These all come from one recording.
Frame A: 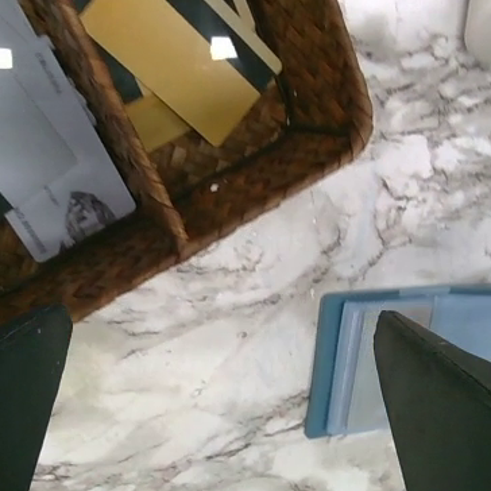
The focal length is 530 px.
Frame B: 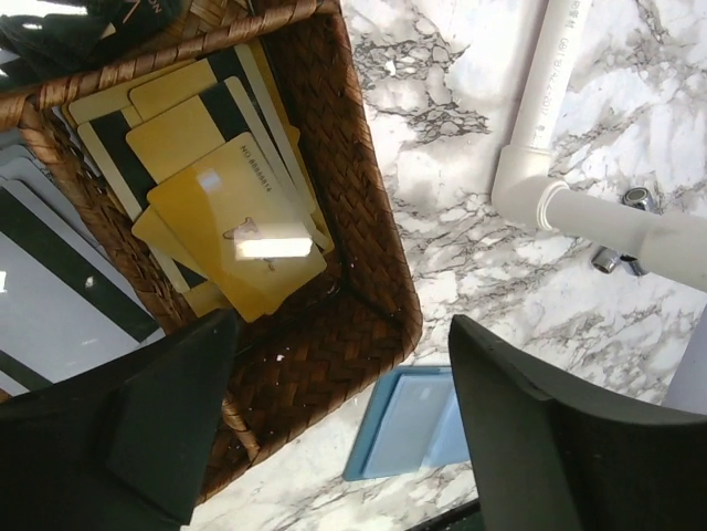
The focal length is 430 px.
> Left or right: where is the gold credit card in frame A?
left
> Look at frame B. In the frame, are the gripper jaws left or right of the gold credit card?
right
